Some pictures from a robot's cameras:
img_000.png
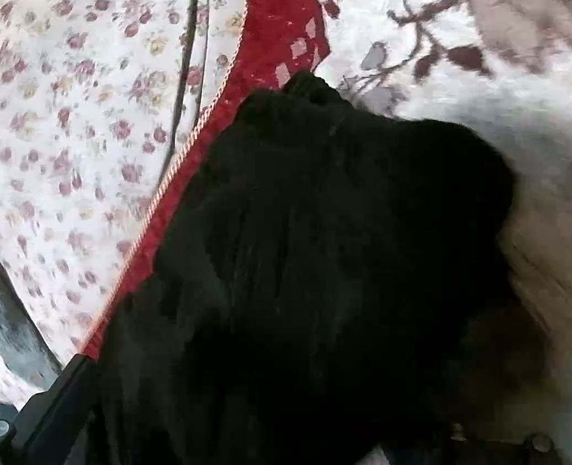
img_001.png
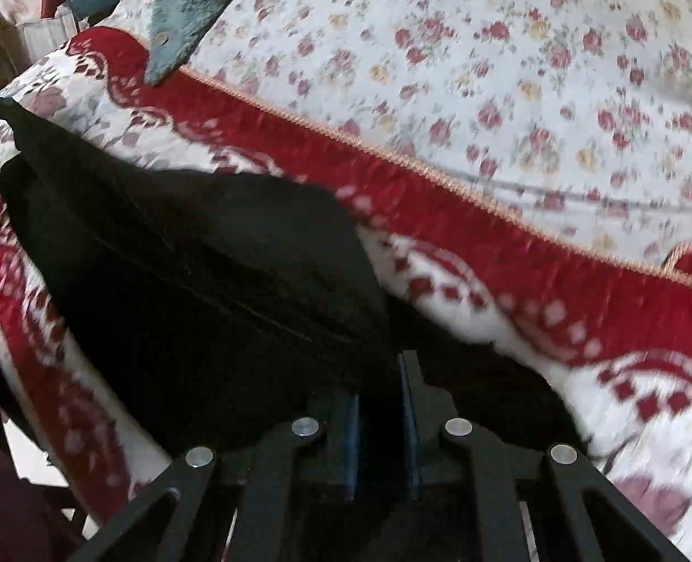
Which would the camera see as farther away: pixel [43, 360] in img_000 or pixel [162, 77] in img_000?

pixel [43, 360] in img_000

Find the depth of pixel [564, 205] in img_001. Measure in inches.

approximately 12.4 inches

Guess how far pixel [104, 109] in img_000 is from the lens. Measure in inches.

approximately 15.0 inches

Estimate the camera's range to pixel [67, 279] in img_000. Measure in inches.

approximately 18.8 inches

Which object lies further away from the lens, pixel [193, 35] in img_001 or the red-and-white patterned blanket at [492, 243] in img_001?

pixel [193, 35] in img_001

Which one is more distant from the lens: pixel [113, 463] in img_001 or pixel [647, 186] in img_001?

pixel [647, 186] in img_001

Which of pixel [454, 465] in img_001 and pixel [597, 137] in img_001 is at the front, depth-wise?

pixel [454, 465] in img_001

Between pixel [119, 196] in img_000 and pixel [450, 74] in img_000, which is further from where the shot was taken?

pixel [119, 196] in img_000

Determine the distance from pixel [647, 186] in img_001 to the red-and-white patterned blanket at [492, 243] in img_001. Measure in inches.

approximately 7.9 inches

